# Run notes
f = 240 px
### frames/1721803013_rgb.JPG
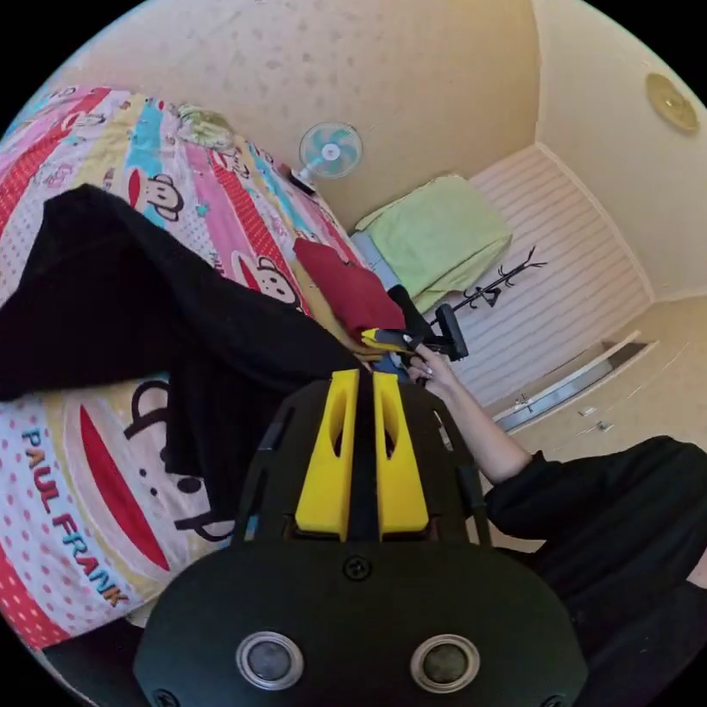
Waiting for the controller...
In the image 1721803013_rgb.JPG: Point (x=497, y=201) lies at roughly 2.0 metres from the camera.
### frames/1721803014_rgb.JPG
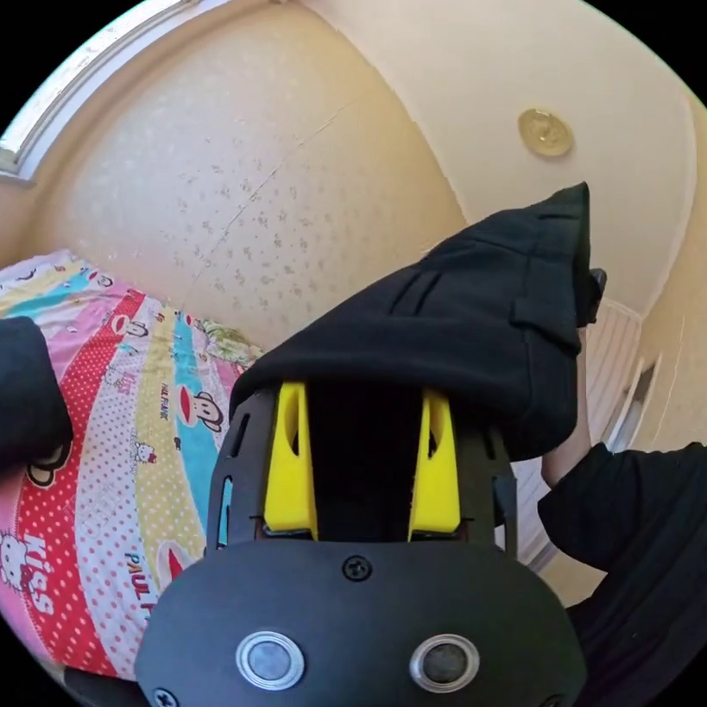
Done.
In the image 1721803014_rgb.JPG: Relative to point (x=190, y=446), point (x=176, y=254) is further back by 0.7 metres.
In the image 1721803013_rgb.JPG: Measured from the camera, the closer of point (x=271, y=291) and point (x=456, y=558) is point (x=456, y=558).
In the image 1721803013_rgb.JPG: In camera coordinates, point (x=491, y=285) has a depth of 2.1 metres.
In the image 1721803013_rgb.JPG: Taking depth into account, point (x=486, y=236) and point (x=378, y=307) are 1.9 metres apart.
